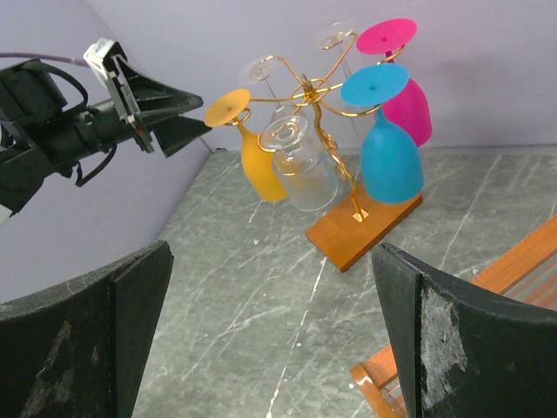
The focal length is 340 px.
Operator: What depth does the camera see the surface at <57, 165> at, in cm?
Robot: 41.4
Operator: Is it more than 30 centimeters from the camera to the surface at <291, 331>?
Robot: yep
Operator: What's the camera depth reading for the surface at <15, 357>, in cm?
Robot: 6.1
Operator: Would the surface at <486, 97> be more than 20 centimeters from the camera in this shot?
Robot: yep
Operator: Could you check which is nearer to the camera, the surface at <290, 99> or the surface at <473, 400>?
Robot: surface at <473, 400>
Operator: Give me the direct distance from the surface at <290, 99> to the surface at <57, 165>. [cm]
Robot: 30.7
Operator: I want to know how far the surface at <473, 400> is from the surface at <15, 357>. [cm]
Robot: 9.5
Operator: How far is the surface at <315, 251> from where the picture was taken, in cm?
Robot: 69.7
